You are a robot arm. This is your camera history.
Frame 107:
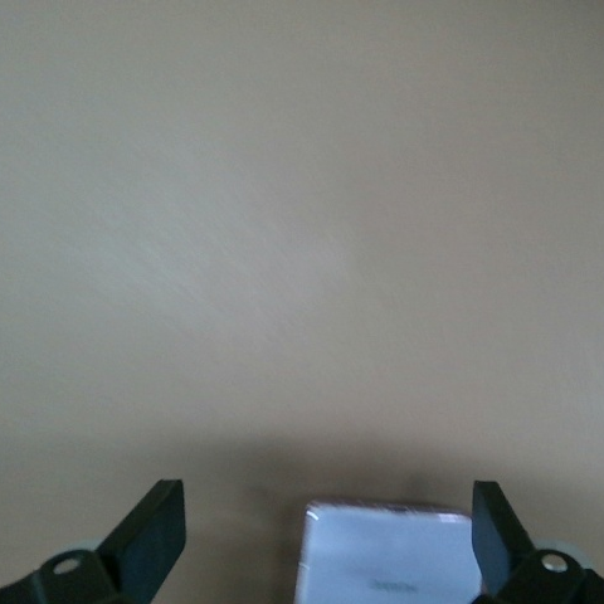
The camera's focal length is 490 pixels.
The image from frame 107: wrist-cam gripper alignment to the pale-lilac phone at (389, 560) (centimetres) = 2.2 right, 4.1 down
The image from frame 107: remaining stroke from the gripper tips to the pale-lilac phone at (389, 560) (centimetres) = 2.5
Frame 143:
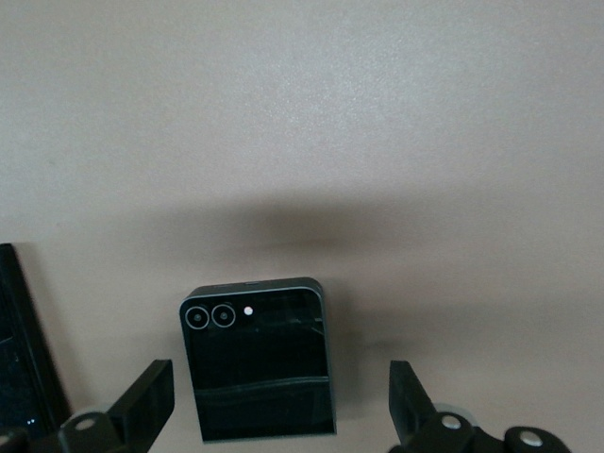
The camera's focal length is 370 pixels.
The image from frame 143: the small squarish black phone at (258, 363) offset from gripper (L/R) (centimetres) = 1.3 left
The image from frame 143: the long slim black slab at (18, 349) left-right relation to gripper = left
